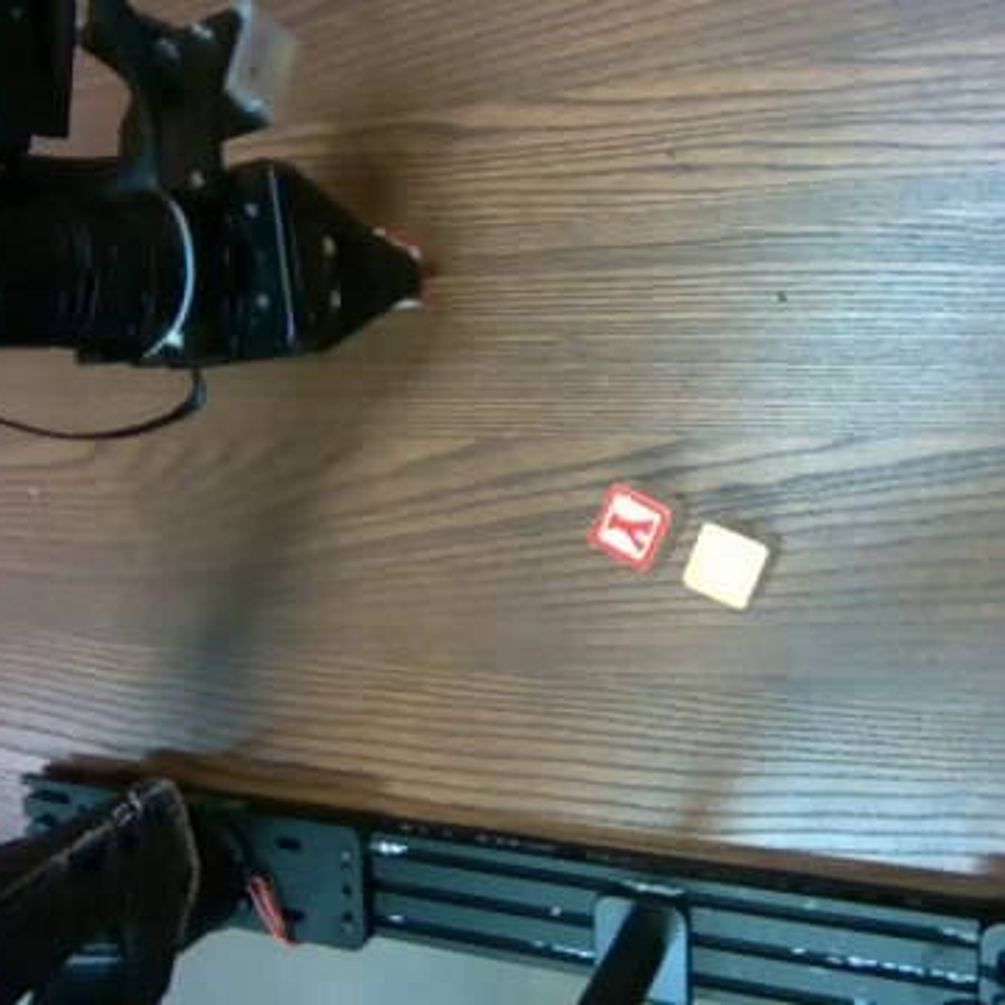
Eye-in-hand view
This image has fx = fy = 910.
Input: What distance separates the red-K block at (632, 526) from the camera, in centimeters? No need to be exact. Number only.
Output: 41
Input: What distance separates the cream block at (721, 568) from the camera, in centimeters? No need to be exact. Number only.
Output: 39
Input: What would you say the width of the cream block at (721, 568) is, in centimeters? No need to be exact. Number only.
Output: 3
